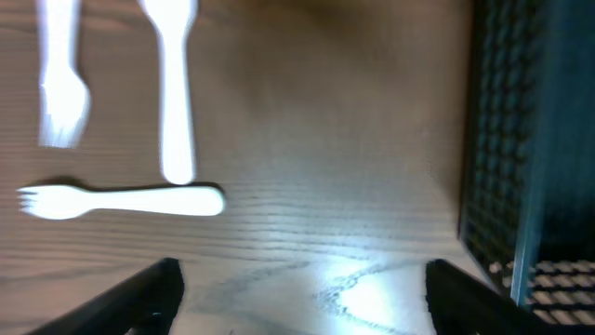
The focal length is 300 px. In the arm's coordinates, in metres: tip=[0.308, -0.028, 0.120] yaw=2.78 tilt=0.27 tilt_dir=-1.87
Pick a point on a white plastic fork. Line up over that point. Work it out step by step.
White plastic fork: pixel (50, 201)
Spot straight below the gripper: (300, 180)
Offset right in the image ≈ -0.197 m
Offset up in the image ≈ -0.020 m
Image right, in the arm's axes = (cos(yaw), sin(yaw)) = (cos(2.78), sin(2.78)) = (-0.935, 0.354)
Image up, in the arm's axes = (-sin(yaw), cos(yaw)) = (-0.354, -0.935)
Move = offset right × image right + offset up × image up = -0.197 × (-0.935, 0.354) + (-0.020) × (-0.354, -0.935) = (0.191, -0.051) m
Goal = tip + move = (0.308, -0.028) + (0.191, -0.051) = (0.499, -0.079) m
Length of the move = √(0.191² + (-0.051)²) = 0.198 m
Already lined up (within 0.02 m)? 0.198 ≥ 0.02, so no
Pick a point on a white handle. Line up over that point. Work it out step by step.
White handle: pixel (189, 200)
Spot straight below the gripper: (300, 180)
Offset right in the image ≈ -0.085 m
Offset up in the image ≈ -0.017 m
Image right, in the arm's axes = (cos(yaw), sin(yaw)) = (cos(2.78), sin(2.78)) = (-0.935, 0.354)
Image up, in the arm's axes = (-sin(yaw), cos(yaw)) = (-0.354, -0.935)
Move = offset right × image right + offset up × image up = -0.085 × (-0.935, 0.354) + (-0.017) × (-0.354, -0.935) = (0.085, -0.014) m
Goal = tip + move = (0.308, -0.028) + (0.085, -0.014) = (0.393, -0.042) m
Length of the move = √(0.085² + (-0.014)²) = 0.086 m
Already lined up (within 0.02 m)? 0.086 ≥ 0.02, so no
